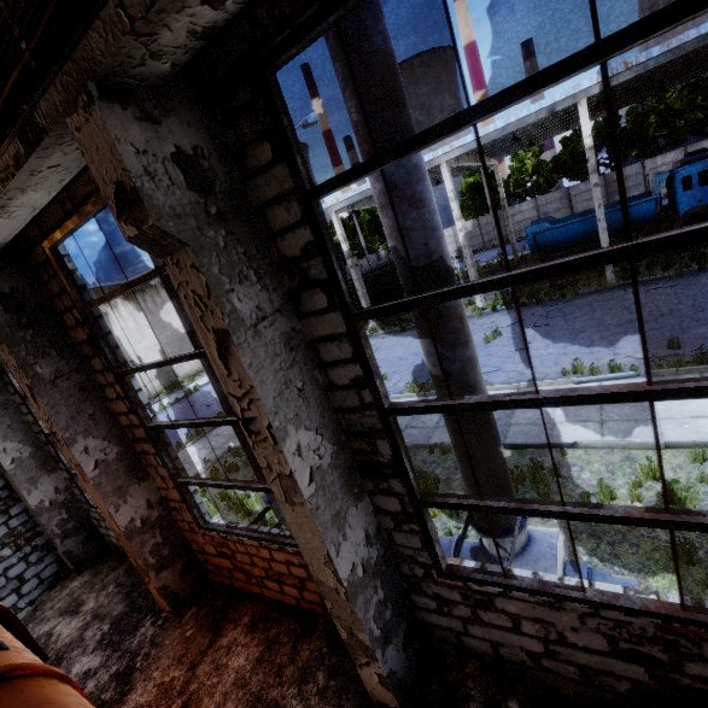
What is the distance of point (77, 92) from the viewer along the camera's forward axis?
8.25ft

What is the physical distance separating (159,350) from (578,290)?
93.5 feet

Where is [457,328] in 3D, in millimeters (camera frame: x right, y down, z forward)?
(1109, -269, 4136)

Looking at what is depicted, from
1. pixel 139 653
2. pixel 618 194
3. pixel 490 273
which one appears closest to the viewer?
pixel 139 653

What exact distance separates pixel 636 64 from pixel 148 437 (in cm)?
1978

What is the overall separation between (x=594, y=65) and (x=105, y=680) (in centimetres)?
956

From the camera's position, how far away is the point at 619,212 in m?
18.7

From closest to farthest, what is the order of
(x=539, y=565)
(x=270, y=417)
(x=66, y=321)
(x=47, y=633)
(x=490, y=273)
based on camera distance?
(x=270, y=417), (x=539, y=565), (x=66, y=321), (x=47, y=633), (x=490, y=273)

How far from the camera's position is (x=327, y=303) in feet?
11.4

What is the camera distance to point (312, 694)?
478cm

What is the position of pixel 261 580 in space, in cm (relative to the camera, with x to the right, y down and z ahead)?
(-155, 378, 638)

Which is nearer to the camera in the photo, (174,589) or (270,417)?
(270,417)

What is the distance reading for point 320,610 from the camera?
5816 millimetres

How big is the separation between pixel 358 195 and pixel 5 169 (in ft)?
65.8

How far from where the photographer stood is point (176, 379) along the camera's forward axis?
31.0 m

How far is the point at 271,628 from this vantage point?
19.4 feet

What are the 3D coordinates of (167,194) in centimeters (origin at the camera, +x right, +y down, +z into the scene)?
(-134, -114, 278)

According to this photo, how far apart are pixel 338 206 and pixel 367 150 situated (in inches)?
786

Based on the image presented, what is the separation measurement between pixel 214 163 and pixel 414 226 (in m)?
1.88

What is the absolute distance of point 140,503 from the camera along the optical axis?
21.7 feet

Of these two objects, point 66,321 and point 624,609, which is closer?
point 624,609

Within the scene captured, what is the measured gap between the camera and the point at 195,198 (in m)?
2.97

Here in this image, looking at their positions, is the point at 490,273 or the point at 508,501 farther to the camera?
the point at 490,273
